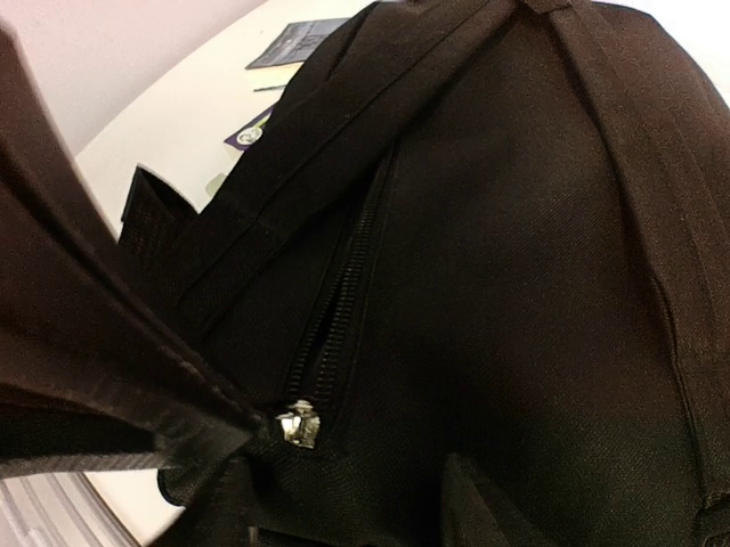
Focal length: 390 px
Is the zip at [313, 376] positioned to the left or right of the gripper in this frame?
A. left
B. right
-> A
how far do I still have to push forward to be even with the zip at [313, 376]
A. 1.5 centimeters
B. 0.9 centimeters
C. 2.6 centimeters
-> C
